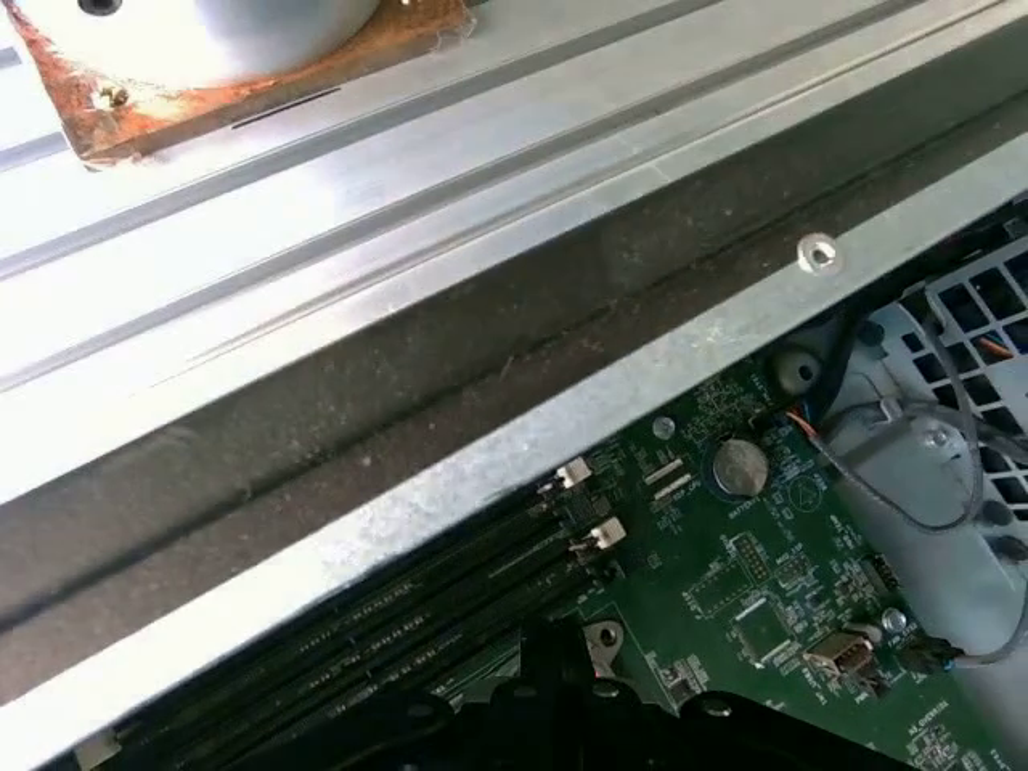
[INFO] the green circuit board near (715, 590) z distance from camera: 8.1 inches
